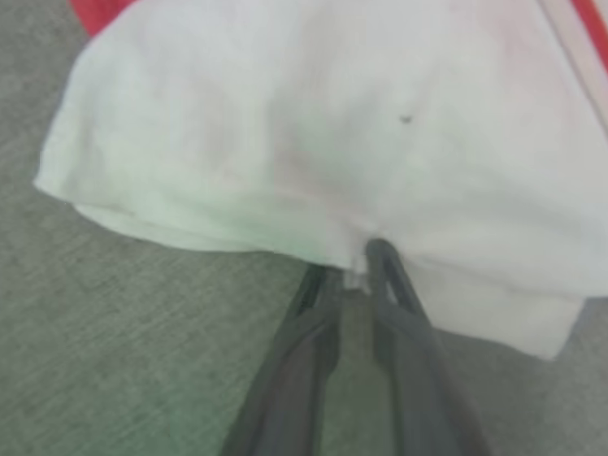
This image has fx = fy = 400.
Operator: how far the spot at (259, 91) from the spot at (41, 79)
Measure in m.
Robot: 0.056
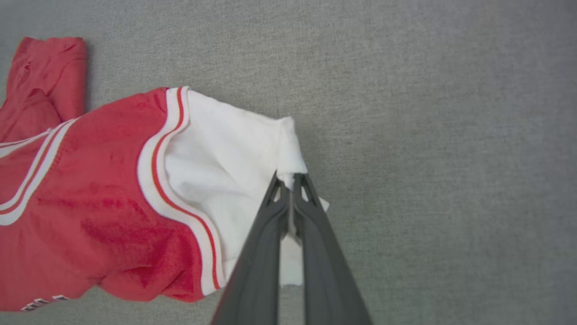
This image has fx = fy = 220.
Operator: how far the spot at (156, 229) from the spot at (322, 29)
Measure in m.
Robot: 0.172
